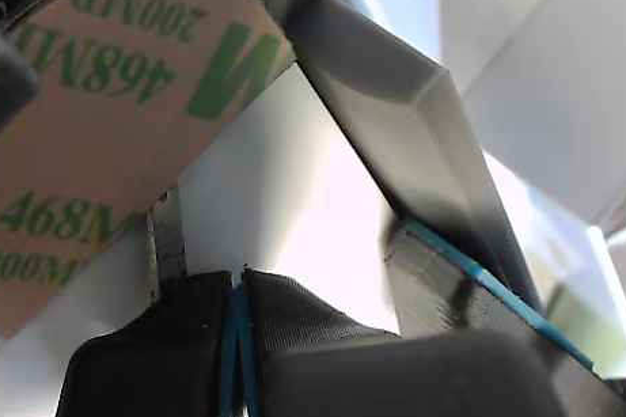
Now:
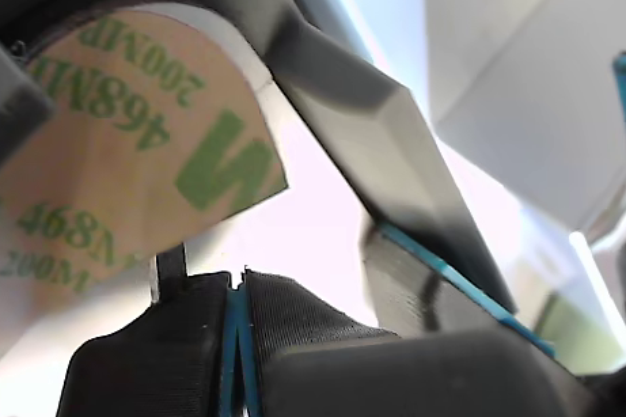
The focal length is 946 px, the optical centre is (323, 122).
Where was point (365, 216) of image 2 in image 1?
[387, 210]
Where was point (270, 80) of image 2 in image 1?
[291, 57]
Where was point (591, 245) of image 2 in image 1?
[607, 239]
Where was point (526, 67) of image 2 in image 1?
[541, 51]
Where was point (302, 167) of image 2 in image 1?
[320, 158]
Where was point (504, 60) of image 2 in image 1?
[519, 44]
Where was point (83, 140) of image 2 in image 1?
[75, 122]
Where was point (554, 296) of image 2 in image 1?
[560, 288]
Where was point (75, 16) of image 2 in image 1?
out of view
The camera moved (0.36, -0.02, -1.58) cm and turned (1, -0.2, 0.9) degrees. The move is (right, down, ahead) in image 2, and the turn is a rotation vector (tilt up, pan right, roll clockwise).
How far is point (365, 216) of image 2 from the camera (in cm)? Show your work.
Same point in image 1: (387, 210)
Lens distortion: small
With the camera's turn undone = (387, 210) rotated by (-1, 0.2, -0.9) degrees = (392, 226)
Disparity in x = 392 - 365 = 27 px
Pixels from centre = 392 - 323 = 69 px
Depth = (focal length * move right - pixels from centre * move ahead) / disparity = (946 * 0.36 - 69 * (-1.58)) / 27 = (340.56 - (-109.02)) / 27 = 449.58 / 27 = 16.7 cm
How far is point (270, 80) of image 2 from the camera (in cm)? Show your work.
Same point in image 1: (291, 57)
Lens distortion: small
With the camera's turn undone = (291, 57) rotated by (-1, 0.2, -0.9) degrees = (293, 74)
Disparity in x = 293 - 270 = 23 px
Pixels from centre = 293 - 323 = -30 px
Depth = (focal length * move right - pixels from centre * move ahead) / disparity = (946 * 0.36 - (-30) * (-1.58)) / 23 = (340.56 - 47.4) / 23 = 293.16 / 23 = 12.7 cm
